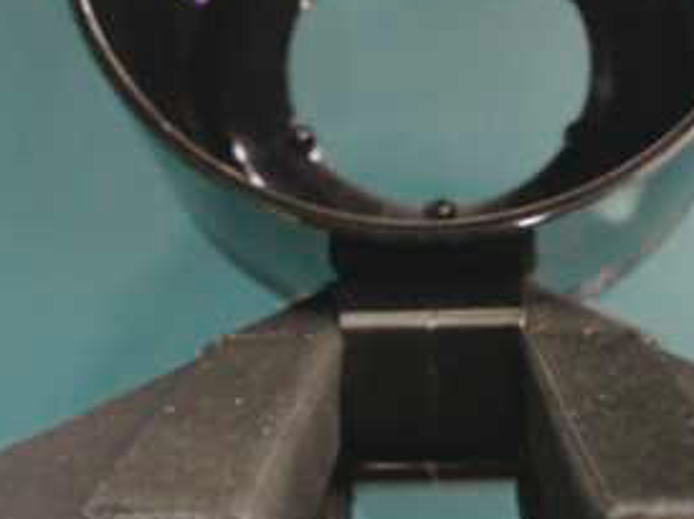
<question>The spot at [264, 350] — depth? I need it in inches.</question>
<answer>5.3 in</answer>
<question>The spot at [647, 472] to the spot at [322, 332], how far? I need it in inches.</question>
<answer>1.7 in</answer>
<question>How far are the spot at [34, 355] and the spot at [264, 350] from each other? I need it in inches.</question>
<answer>4.7 in</answer>
<question>Depth of the spot at [322, 332] from the viewer? I need it in inches.</question>
<answer>5.5 in</answer>
<question>I want to know how far the spot at [34, 355] is from the camera. I need it in inches.</question>
<answer>9.8 in</answer>
<question>quick check: the spot at [241, 365] or the spot at [647, 472] closer to cam?</question>
<answer>the spot at [647, 472]</answer>
